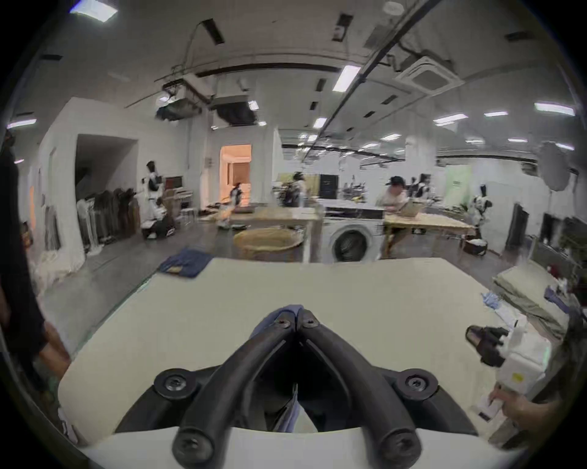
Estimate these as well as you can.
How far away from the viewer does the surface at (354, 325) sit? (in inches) about 21.0 inches
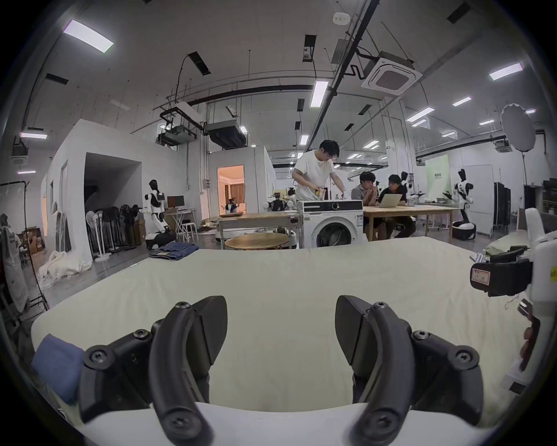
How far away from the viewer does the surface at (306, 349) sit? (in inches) about 10.4 inches
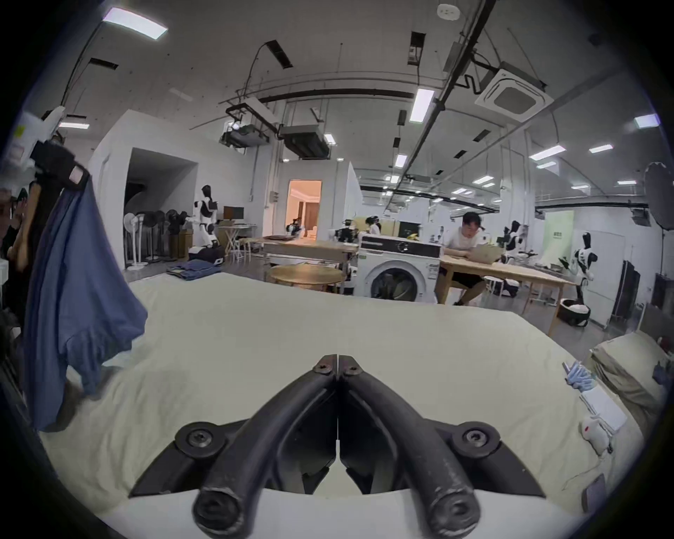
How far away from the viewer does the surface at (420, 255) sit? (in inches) about 50.4 inches
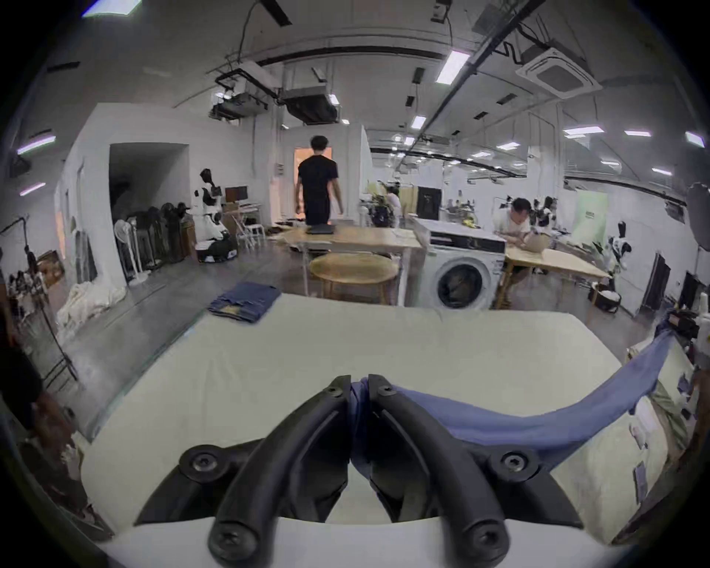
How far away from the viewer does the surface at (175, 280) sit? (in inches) about 92.5 inches
